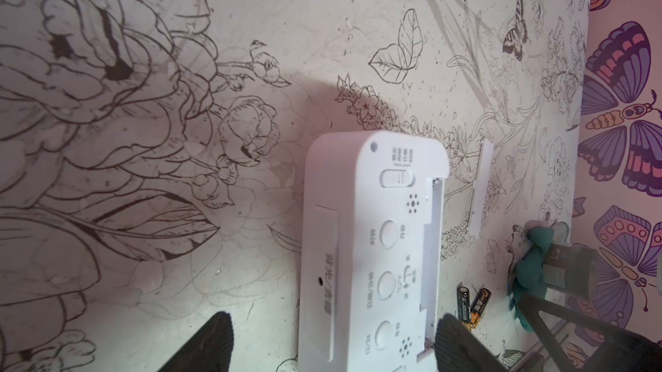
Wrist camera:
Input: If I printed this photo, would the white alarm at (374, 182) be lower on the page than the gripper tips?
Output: no
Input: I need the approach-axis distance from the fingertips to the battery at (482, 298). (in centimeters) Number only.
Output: 14.6
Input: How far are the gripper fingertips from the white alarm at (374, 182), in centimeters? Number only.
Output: 5.6
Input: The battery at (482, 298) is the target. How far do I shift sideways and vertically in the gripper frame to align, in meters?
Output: 0.164 right / 0.159 down
